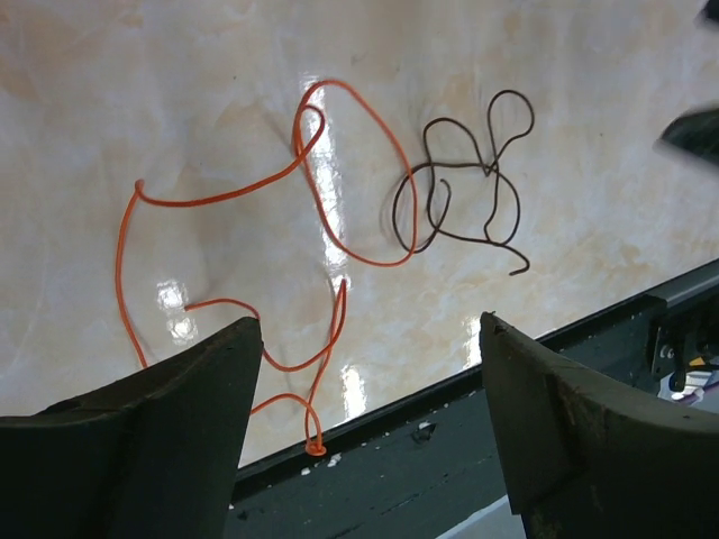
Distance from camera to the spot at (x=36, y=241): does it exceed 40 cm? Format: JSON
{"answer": false}

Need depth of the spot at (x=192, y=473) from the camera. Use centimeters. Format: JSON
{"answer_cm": 9.3}

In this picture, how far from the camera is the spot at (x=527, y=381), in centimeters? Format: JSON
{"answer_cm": 10.1}

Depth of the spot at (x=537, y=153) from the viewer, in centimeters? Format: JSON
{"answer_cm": 27.0}

